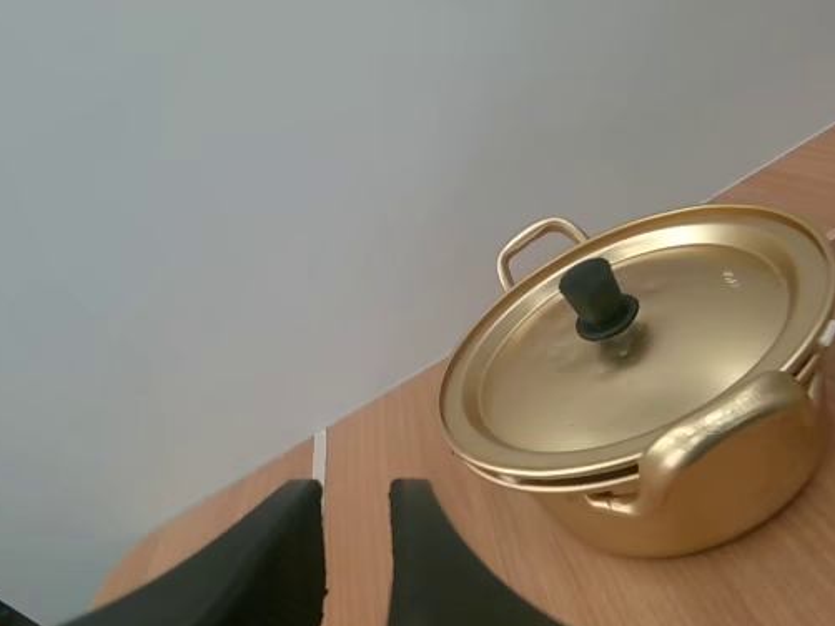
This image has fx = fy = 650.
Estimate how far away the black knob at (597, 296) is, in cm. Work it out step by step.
Physical size ≈ 3.3 cm
Endpoints: (580, 262), (617, 335)
Size in pixels = sqrt((617 - 580)^2 + (335 - 262)^2) = 82 px
Distance = focal length * physical size / size in pixels = 650 * 3.3 / 82 = 26.2 cm
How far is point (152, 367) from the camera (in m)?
0.478
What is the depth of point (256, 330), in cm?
47.4
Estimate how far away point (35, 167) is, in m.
0.403
